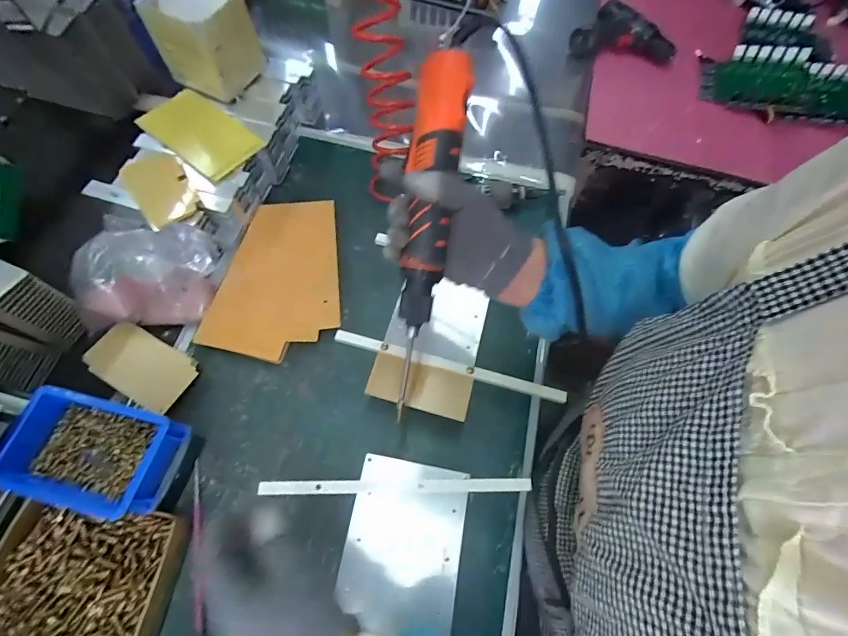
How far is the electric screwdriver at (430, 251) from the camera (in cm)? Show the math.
Edges: (457, 49), (399, 420)
Physical size across the view ≈ 33.5 cm
Size in the image = √((457 - 399)² + (420 - 49)²) = 376 px
Focal length ≈ 390 px
Distance = focal length · physical size / size in the image = 390 · 33.5 / 376 = 34.7 cm
